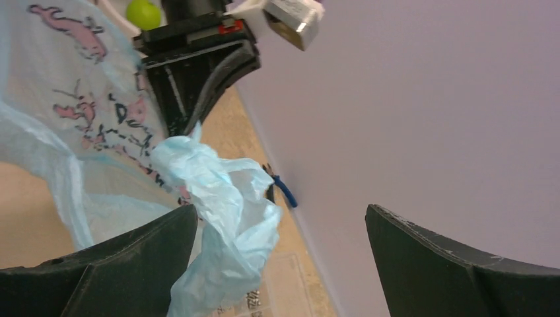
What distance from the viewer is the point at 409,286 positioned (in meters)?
0.097

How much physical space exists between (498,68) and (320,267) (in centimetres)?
59.7

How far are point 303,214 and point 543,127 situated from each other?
0.547m

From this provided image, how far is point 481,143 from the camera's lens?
53.7cm

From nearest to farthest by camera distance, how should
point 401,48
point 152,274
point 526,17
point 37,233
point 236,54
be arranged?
point 152,274 < point 236,54 < point 37,233 < point 526,17 < point 401,48

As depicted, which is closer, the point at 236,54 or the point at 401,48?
the point at 236,54

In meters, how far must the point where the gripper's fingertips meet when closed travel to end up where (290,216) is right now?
0.643

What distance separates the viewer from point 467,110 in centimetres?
54.5

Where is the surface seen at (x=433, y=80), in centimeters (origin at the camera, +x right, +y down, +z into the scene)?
(30.0, -16.5, 57.6)

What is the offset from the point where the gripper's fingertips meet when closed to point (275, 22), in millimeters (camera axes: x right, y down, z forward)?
(-7, -147, 99)

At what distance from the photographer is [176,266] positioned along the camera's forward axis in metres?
0.117

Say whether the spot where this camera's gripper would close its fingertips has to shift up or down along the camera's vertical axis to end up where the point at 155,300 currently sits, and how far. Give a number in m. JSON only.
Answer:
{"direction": "down", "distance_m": 0.022}

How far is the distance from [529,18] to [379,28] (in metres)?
0.260

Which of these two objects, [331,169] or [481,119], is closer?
[481,119]

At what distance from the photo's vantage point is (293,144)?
806 mm

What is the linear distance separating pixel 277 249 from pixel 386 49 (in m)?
0.524

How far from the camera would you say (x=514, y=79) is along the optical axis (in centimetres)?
50.0

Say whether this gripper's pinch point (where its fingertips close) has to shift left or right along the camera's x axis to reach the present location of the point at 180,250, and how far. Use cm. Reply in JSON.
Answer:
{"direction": "left", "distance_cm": 4.3}

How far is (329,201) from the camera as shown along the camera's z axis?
0.752 metres

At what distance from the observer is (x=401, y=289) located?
0.104m

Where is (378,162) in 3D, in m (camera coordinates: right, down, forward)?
(0.214, -0.001, 0.661)

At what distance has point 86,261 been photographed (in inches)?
2.84

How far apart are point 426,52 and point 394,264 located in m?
0.590

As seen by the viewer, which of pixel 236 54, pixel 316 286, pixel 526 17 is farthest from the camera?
pixel 316 286

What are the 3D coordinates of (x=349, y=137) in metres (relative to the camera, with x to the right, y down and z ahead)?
(0.155, -0.060, 0.701)

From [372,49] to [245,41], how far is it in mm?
487

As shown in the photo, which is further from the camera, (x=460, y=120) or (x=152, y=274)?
(x=460, y=120)
